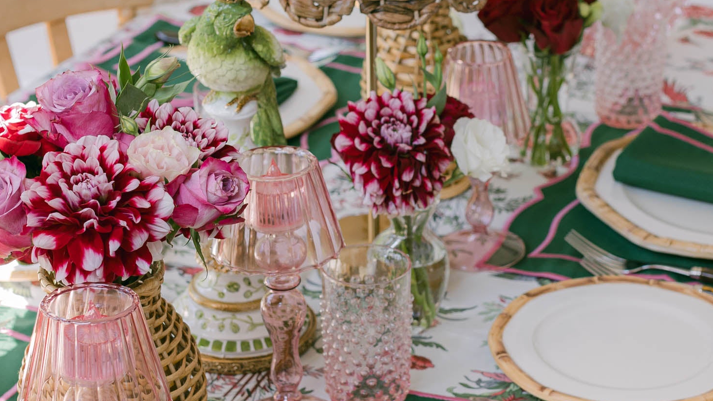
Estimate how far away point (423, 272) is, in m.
1.187
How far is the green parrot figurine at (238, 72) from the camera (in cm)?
108.1
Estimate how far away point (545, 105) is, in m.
1.487
